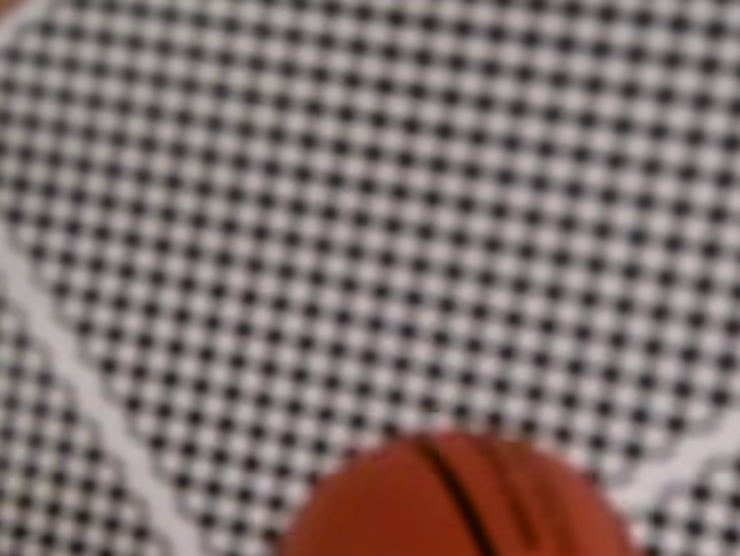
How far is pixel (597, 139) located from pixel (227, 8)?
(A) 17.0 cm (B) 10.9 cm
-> B
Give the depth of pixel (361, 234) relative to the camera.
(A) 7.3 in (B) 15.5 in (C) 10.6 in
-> A
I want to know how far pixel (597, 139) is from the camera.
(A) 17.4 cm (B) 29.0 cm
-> A
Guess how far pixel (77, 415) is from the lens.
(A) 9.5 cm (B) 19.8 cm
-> B
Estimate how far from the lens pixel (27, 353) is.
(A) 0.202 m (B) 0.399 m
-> A
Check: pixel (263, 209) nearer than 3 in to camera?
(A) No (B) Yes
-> A
